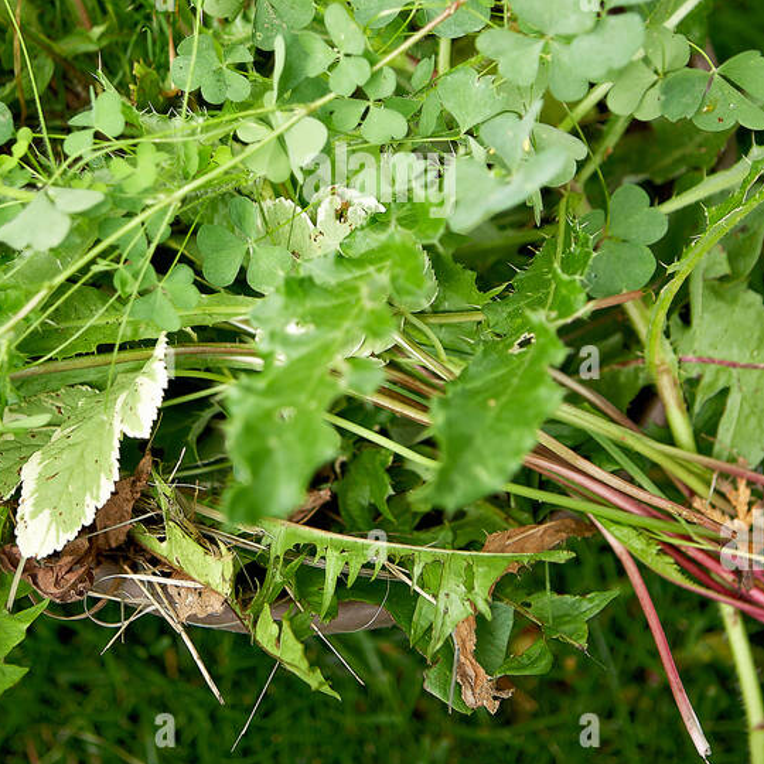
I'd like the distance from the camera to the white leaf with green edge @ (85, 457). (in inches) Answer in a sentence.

The white leaf with green edge @ (85, 457) has a depth from the camera of 21.3 inches.

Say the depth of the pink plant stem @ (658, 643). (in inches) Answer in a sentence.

By my estimate, the pink plant stem @ (658, 643) is 22.9 inches from the camera.

